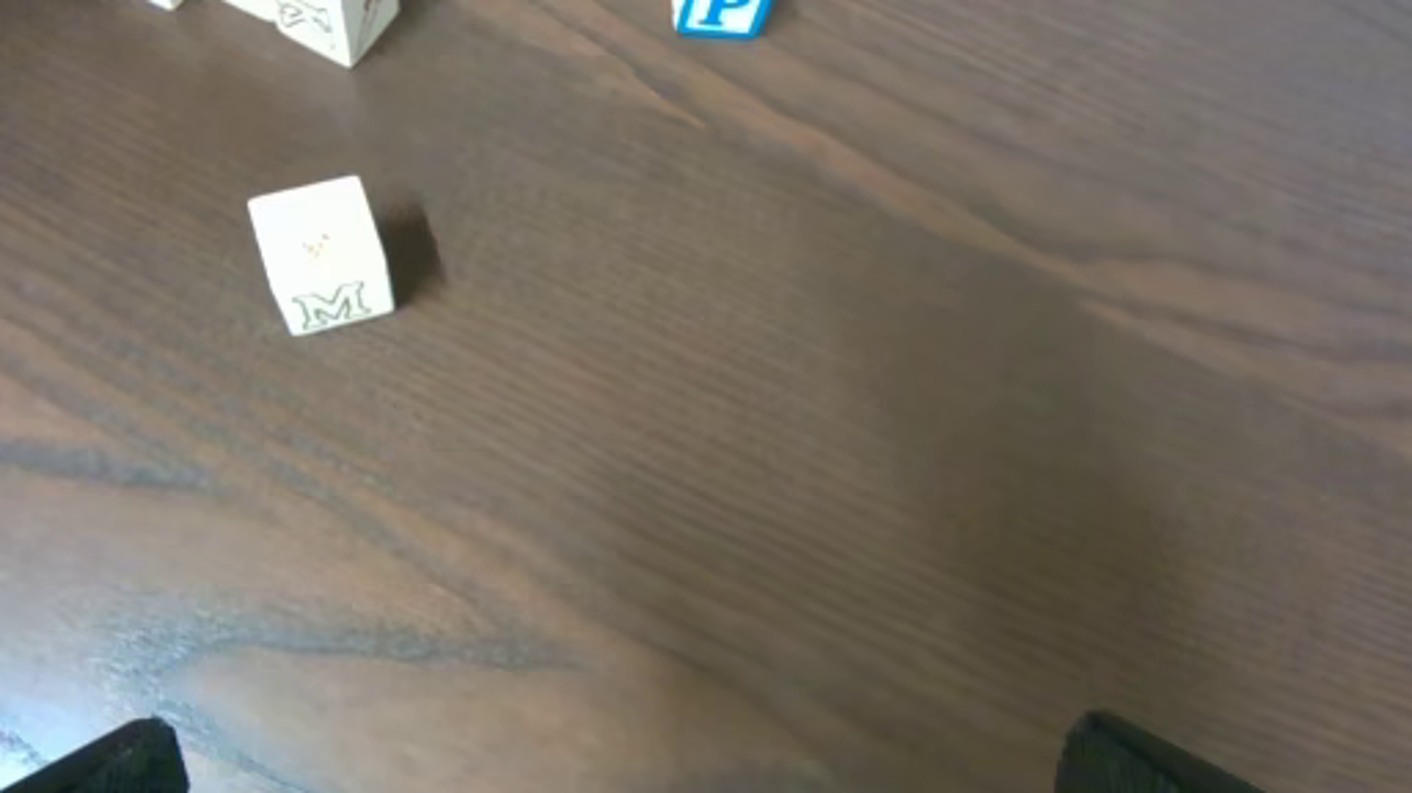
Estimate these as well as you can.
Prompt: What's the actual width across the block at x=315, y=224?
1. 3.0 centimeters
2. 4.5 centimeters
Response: 1

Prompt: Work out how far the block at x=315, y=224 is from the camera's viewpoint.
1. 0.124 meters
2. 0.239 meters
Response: 2

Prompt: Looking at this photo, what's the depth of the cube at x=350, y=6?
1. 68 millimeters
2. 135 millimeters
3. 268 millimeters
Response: 3

